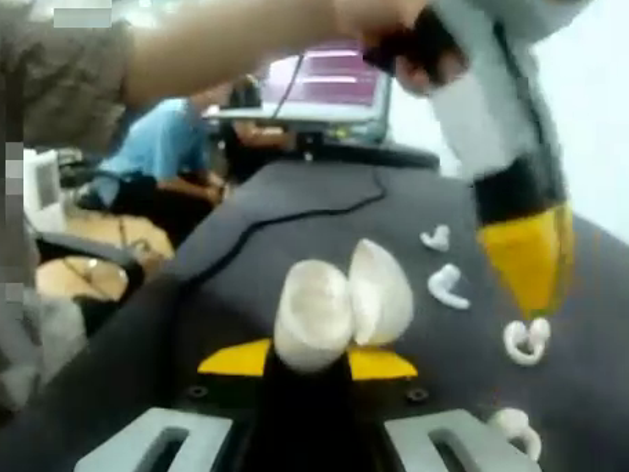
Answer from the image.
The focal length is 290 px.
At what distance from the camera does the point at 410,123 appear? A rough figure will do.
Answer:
173 centimetres
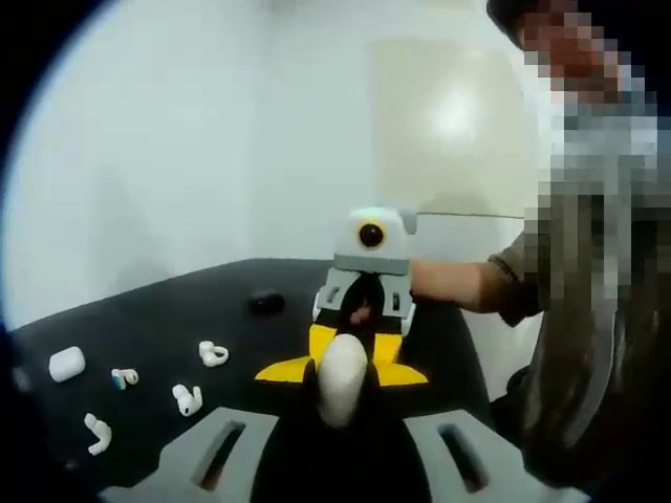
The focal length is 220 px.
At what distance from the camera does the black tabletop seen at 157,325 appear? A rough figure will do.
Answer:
21 centimetres
